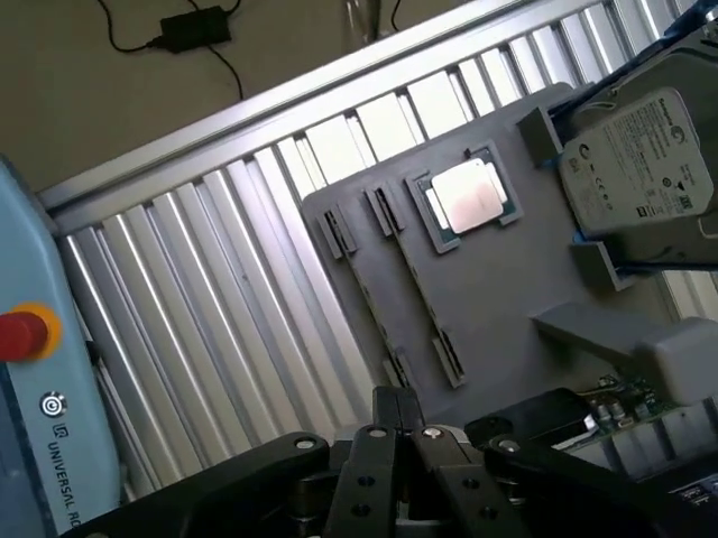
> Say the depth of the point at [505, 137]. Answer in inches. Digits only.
12.1
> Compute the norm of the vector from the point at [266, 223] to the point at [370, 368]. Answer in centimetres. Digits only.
13.0
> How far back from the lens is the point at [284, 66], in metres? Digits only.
1.155
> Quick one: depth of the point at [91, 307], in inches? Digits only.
12.7
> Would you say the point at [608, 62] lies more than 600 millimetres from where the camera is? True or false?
False
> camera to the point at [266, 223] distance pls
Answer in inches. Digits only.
12.6
